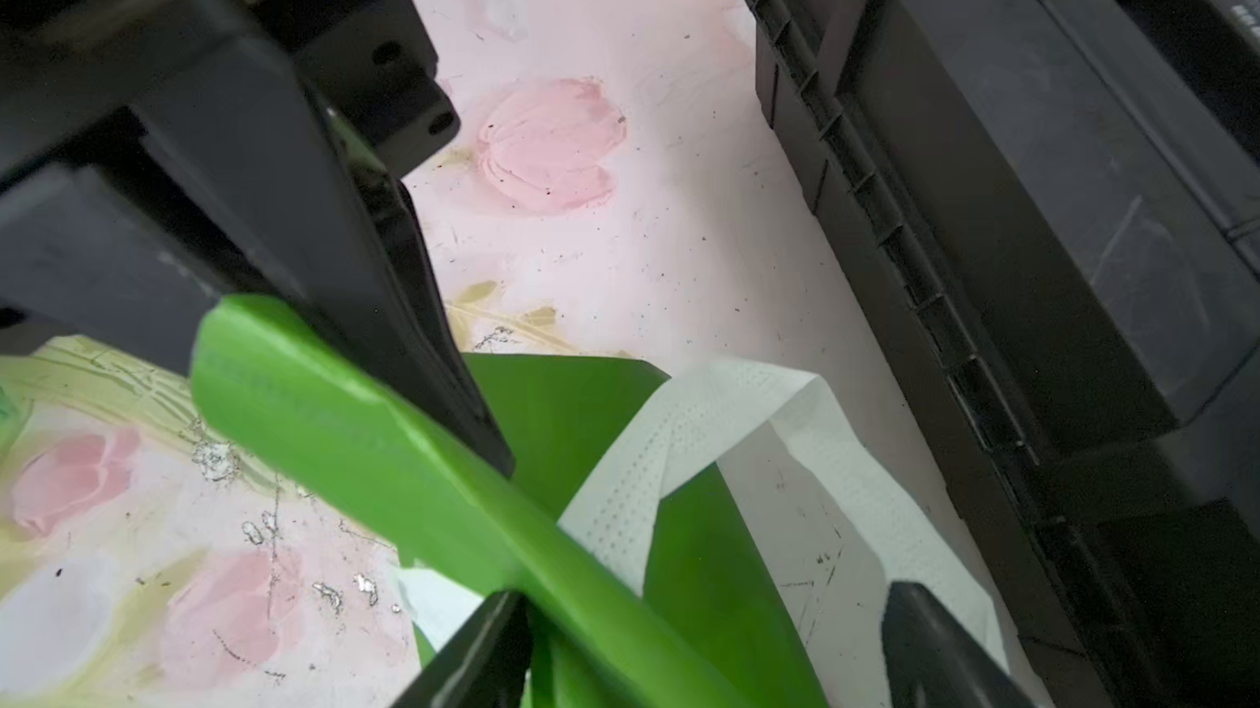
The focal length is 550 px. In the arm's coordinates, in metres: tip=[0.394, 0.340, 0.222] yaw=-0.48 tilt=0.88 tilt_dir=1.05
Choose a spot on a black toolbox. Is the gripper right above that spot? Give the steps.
Black toolbox: at (1122, 83)
Spot straight below the gripper: (688, 580)
Error right in the image: about 0.128 m
Error up in the image: about 0.133 m
Image right, in the arm's axes = (cos(yaw), sin(yaw)) = (cos(-0.48), sin(-0.48)) = (0.887, -0.462)
Image up, in the arm's axes = (-sin(yaw), cos(yaw)) = (0.462, 0.887)
Move = error right * image right + error up * image up = 0.128 * (0.887, -0.462) + 0.133 * (0.462, 0.887) = (0.175, 0.059) m
New position = tip + move = (0.394, 0.340) + (0.175, 0.059) = (0.569, 0.399) m
Distance to move = sqrt(0.175^2 + 0.059^2) = 0.185 m
Lined up (within 0.02 m)? 0.185 >= 0.02, so no
